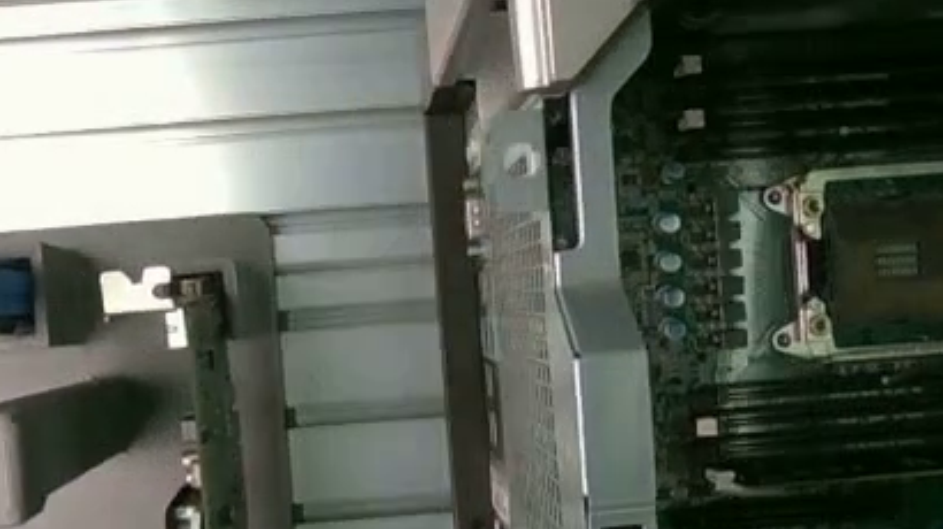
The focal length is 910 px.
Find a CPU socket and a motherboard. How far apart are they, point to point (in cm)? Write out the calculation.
CPU socket: at (898, 256), depth ≈ 35.6 cm
Motherboard: at (868, 215), depth ≈ 35.5 cm
Offset in the image plane ≈ 2.0 cm
Depth offset = 35.6 - 35.5 = 0.1 cm
Total distance = √(offset in the image plane² + depth offset²) = √(2.0² + 0.1²) = 2.0 cm
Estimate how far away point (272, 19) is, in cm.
36.9
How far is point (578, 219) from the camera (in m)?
0.221
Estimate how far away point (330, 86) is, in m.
0.369
